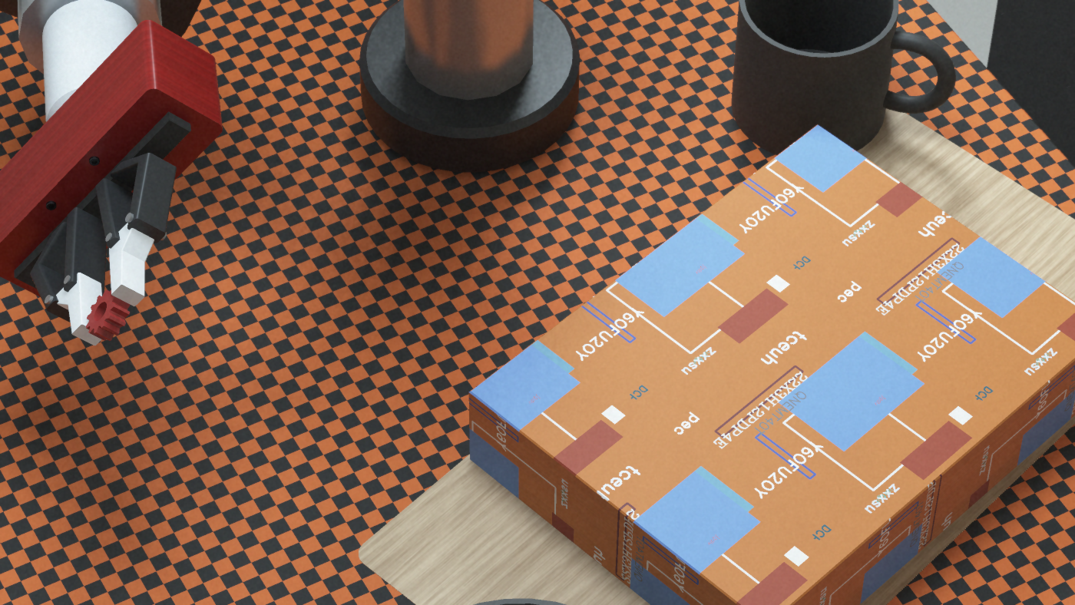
Can you tell me which is farther away, the mug at (827, 82) or the gear at (107, 316)? Answer in a sentence.
=> Of the mug at (827, 82) and the gear at (107, 316), the one with the larger depth is the mug.
What is the depth value of point (807, 185)? Tell me briefly.
=> The picture puts point (807, 185) at a depth of 1.68 meters.
how about point (571, 292), is it farther than 0.8 meters from the camera
(Y/N)
=> Y
Checking: how far is point (47, 233) from my camera right now? Tell me briefly.
=> Point (47, 233) sits 1.53 meters from the camera.
Point (172, 383) — depth? Answer in a sentence.
=> Judging by eye, point (172, 383) is 1.66 meters from the camera.
How far is point (201, 252) from me, looking through this camera? Tell me briefly.
=> The picture puts point (201, 252) at a depth of 1.72 meters.
In this image, is point (365, 469) over 3 meters away from the camera? (Y/N)
=> N
Need depth of point (128, 173) from the camera. Tell me briefly.
=> The camera is separated from point (128, 173) by 1.50 meters.
